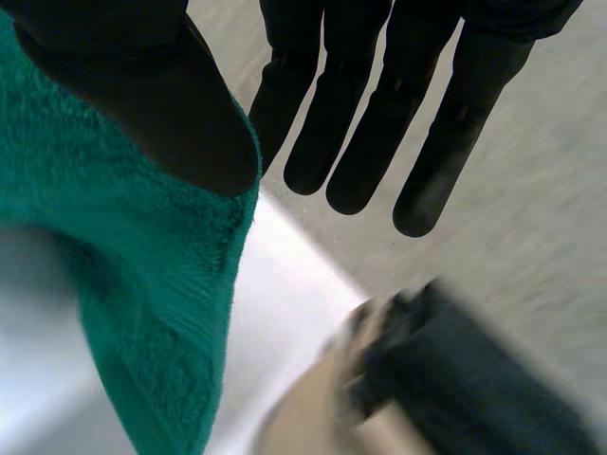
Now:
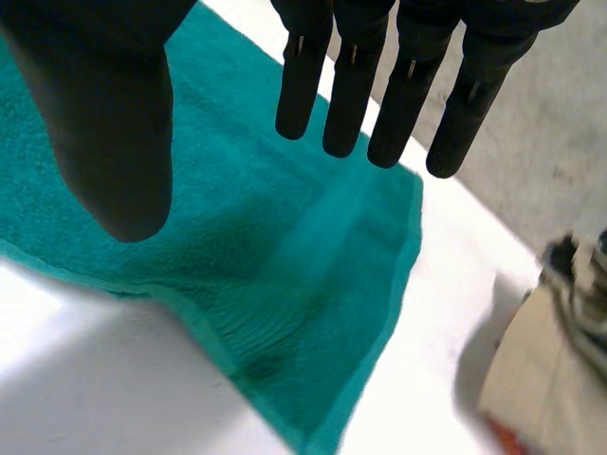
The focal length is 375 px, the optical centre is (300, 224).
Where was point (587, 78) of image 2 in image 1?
[402, 172]
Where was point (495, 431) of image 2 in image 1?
out of view
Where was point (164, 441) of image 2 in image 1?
out of view
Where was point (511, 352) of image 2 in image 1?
[284, 411]
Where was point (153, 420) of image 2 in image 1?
out of view
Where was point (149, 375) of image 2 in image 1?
out of view
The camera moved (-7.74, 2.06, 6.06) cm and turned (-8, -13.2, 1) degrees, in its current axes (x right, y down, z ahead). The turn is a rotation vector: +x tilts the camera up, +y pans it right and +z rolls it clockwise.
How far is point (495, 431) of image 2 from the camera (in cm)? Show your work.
In image 1: out of view, so can't triangulate
Depth: about 25.6 cm
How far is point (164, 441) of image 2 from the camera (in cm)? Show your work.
In image 1: out of view, so can't triangulate
Depth: about 14.8 cm
